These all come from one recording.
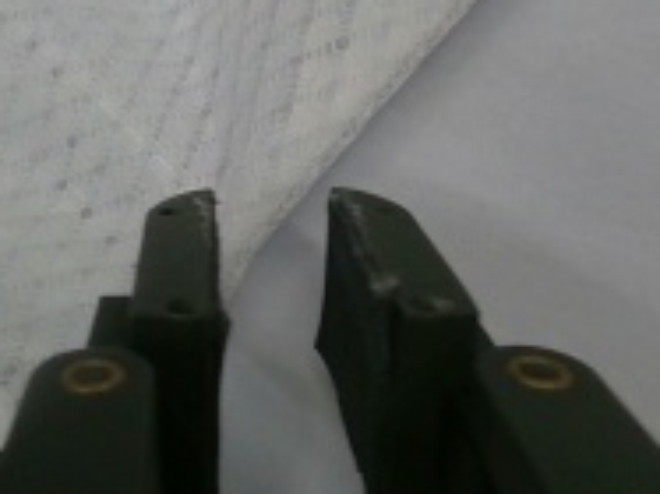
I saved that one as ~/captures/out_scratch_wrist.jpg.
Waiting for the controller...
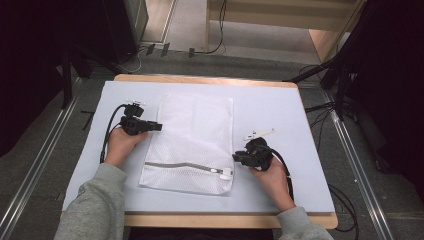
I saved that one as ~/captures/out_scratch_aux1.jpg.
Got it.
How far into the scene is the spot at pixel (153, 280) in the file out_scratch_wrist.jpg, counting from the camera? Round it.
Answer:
8 centimeters
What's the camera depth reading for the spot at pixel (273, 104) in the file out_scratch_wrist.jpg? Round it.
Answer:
13 centimeters
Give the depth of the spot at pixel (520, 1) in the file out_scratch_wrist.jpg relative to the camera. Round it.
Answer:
13 centimeters
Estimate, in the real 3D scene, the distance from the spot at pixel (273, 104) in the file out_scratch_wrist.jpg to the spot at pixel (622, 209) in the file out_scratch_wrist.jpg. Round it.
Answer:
6 centimeters
